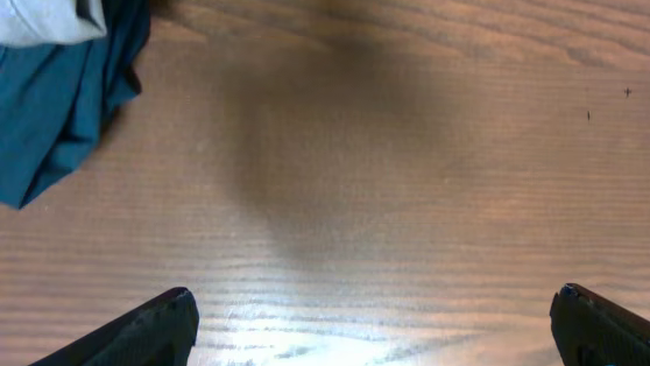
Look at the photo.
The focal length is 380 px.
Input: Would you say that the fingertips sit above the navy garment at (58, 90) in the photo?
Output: no
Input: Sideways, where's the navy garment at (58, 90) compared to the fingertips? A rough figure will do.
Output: left by 6in
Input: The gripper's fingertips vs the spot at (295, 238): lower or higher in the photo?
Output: lower
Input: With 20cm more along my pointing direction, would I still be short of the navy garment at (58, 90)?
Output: no
